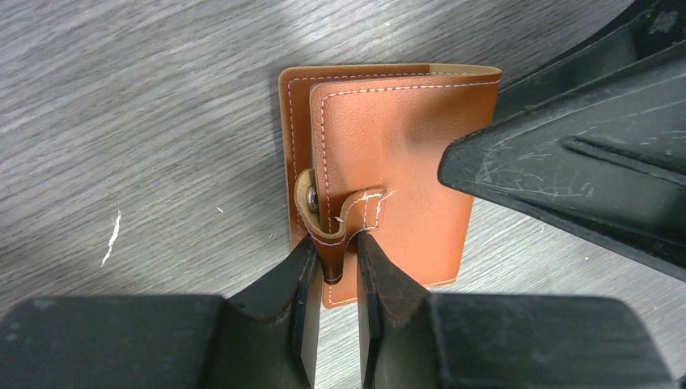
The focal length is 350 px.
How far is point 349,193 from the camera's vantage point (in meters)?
0.129

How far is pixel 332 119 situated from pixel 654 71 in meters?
0.085

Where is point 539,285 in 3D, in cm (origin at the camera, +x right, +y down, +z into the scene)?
(12.5, 5.7, 22.0)

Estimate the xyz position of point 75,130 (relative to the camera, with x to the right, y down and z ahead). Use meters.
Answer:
(-0.090, -0.022, 0.116)

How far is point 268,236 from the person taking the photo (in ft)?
0.501

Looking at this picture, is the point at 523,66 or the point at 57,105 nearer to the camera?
the point at 57,105

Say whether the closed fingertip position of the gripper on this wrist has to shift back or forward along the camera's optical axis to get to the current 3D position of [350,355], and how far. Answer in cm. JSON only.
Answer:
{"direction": "forward", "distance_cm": 4.9}

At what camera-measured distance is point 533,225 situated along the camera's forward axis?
0.196m

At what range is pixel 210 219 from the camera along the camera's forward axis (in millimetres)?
142

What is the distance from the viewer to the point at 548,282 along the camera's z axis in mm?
221

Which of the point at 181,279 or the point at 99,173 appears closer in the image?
the point at 99,173

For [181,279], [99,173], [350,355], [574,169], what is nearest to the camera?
[574,169]

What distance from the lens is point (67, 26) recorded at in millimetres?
105

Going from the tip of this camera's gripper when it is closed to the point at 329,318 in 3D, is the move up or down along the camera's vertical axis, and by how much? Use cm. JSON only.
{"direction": "down", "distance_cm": 4.6}

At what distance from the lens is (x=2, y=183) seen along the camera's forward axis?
0.117m

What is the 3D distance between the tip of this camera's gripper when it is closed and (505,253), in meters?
0.109

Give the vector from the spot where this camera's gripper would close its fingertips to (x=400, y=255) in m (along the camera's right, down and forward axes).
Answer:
(0.029, 0.008, 0.006)

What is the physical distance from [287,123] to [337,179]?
28 millimetres

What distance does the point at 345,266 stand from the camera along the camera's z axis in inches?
5.48

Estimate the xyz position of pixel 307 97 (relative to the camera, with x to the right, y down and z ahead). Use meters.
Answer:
(-0.013, -0.035, 0.126)

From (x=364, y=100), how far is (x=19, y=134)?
11.3 centimetres

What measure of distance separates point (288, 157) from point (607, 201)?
4.15 inches

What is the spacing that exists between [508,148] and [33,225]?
16.4 centimetres

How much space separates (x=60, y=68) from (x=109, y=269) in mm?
76

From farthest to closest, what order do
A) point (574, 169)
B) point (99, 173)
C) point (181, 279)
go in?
point (181, 279)
point (99, 173)
point (574, 169)

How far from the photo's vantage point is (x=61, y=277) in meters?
0.135

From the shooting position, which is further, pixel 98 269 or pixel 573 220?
pixel 98 269
